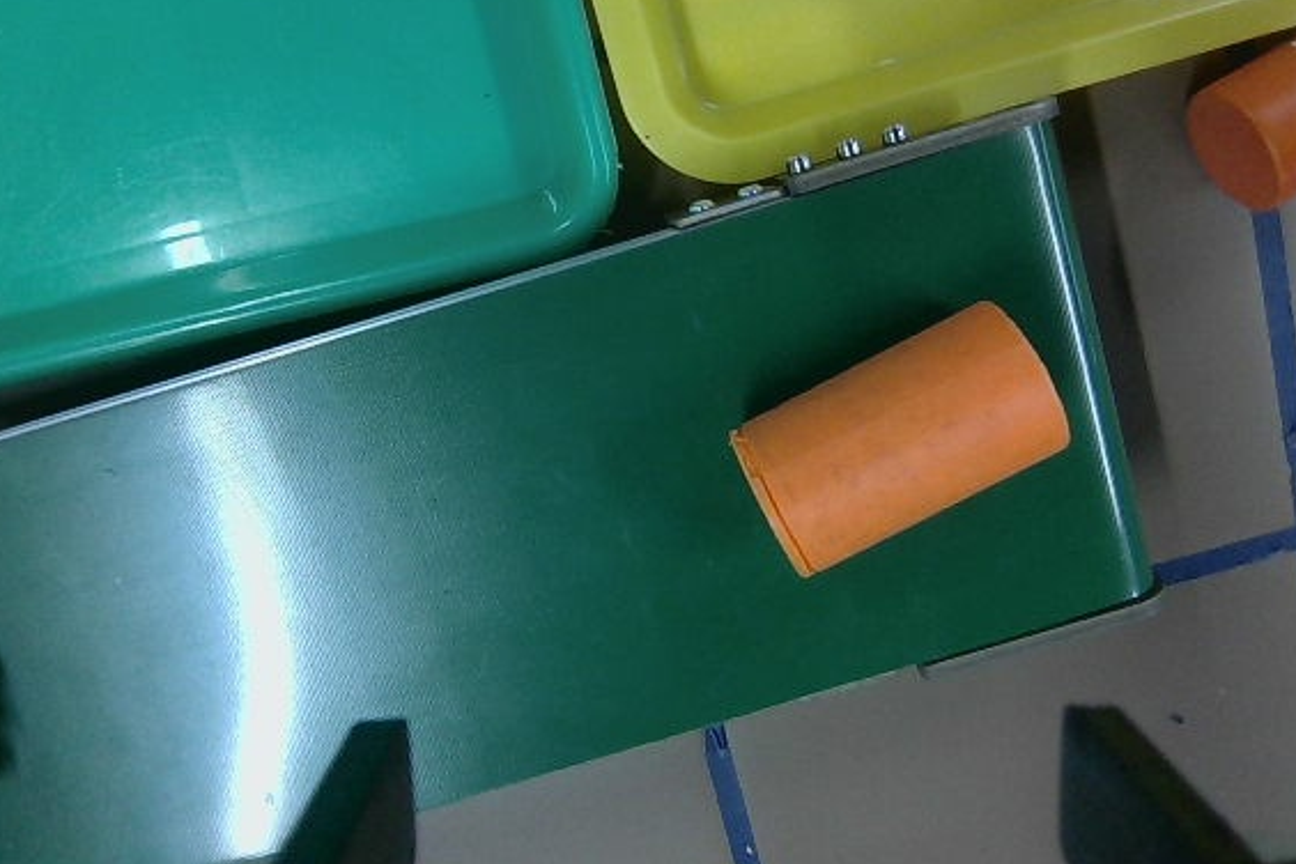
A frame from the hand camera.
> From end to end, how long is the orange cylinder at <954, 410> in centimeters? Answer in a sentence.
I'd put the orange cylinder at <954, 410> at 8.5 cm.
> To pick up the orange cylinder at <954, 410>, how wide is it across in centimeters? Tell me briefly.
Somewhere near 4.6 cm.
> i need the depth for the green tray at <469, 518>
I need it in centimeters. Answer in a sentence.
The green tray at <469, 518> sits about 31.6 cm away.
